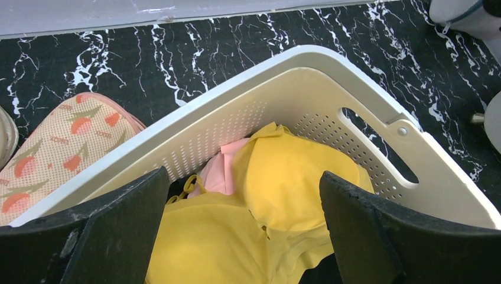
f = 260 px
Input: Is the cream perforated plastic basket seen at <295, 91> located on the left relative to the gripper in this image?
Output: No
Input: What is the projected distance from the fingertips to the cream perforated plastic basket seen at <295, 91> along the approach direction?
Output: 6.1 inches
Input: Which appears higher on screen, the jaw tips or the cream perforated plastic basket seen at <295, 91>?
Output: The cream perforated plastic basket seen at <295, 91>
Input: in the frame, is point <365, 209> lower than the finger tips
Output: Yes
